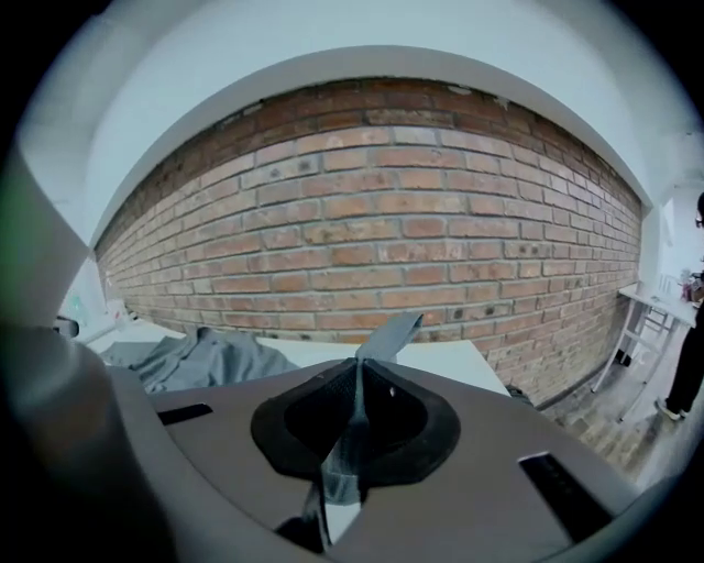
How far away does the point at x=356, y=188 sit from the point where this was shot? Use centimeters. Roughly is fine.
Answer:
The camera is 37cm from the point at x=356, y=188.
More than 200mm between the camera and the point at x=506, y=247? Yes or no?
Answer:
Yes.
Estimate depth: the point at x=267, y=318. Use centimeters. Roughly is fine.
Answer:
47cm from the camera.
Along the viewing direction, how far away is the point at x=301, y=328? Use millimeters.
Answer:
Its depth is about 464mm.
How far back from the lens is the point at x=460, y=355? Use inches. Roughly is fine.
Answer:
Somewhere near 12in.
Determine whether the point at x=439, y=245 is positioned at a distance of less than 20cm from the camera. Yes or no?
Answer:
No.
